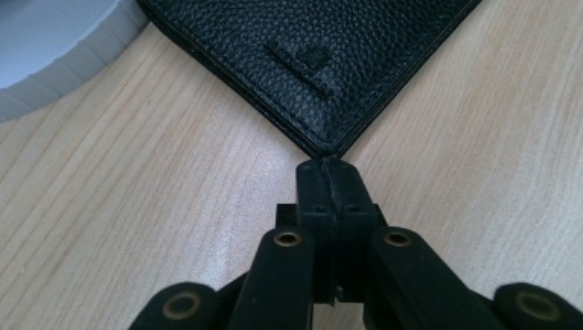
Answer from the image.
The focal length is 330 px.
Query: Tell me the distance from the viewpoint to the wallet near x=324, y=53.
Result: 11.3 cm
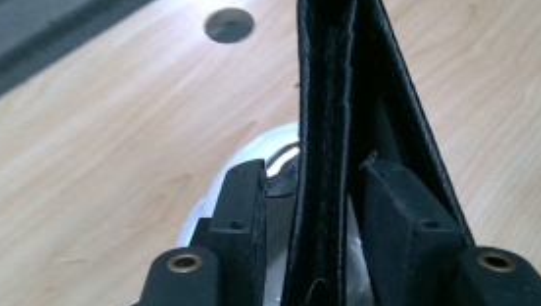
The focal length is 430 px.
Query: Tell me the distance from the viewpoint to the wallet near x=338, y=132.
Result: 10.2 cm
